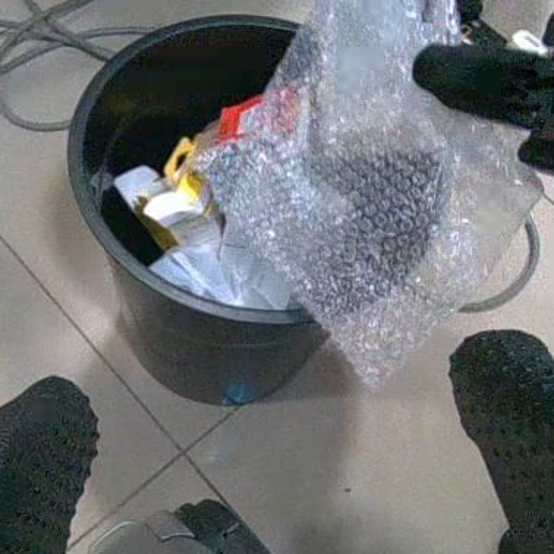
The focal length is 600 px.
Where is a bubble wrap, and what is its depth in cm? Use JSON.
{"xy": [384, 198], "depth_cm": 35.7}
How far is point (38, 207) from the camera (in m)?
0.685
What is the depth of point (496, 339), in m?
0.093
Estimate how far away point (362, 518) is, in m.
0.597
